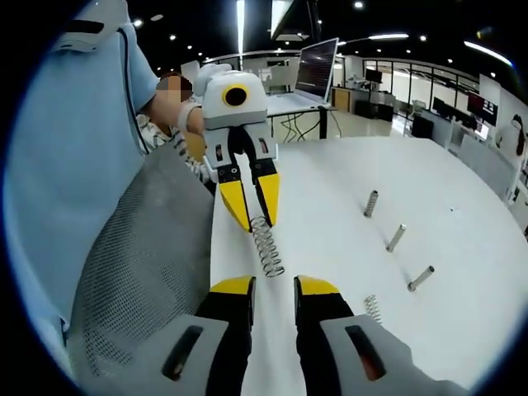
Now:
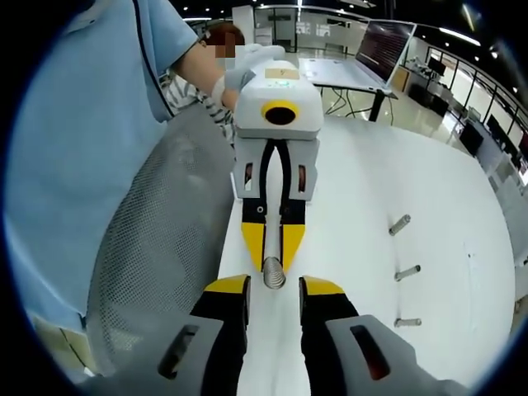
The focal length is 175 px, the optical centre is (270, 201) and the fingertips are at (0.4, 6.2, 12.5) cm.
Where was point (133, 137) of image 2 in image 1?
[118, 156]
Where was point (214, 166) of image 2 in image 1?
[189, 199]
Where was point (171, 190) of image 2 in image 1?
[152, 218]
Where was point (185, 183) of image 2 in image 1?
[164, 213]
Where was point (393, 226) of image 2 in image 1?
[366, 209]
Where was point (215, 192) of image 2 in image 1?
[193, 226]
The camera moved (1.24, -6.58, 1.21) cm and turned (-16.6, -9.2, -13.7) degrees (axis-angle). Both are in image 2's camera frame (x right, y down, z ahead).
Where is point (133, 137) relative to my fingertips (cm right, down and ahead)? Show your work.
Match in image 1: (118, 156)
Lens distortion: too large to triangulate
Estimated depth: about 14.4 cm
Right of the camera: about -15.7 cm
Down from the camera: about -7.4 cm
From the fingertips = (right, down, depth) - fingertips = (-15.7, -7.4, 14.4) - (0.4, 6.2, 12.5) = (-16.1, -13.6, 1.9) cm
Would the fingertips close on that exact spot? no
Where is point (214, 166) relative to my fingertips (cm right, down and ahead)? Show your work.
Match in image 1: (189, 199)
Lens distortion: small
Without the rotation = (189, 199) rotated by (16.6, 9.2, 13.7) degrees = (226, 132)
Disparity in y = 132 - 166 = -34 px
Pixels from centre = 132 - 201 = -69 px
Depth = (focal length * move down - pixels from centre * move ahead) / disparity = (175 * (-6.58) - (-69) * 1.21) / (-34) = (-1151.5 - (-83.49)) / (-34) = -1068.01 / (-34) = 31.4 cm
Right of the camera: about -10.8 cm
Down from the camera: about -6.7 cm
From the fingertips = (right, down, depth) - fingertips = (-10.8, -6.7, 31.4) - (0.4, 6.2, 12.5) = (-11.2, -12.9, 18.9) cm
Would the fingertips close on that exact spot? no
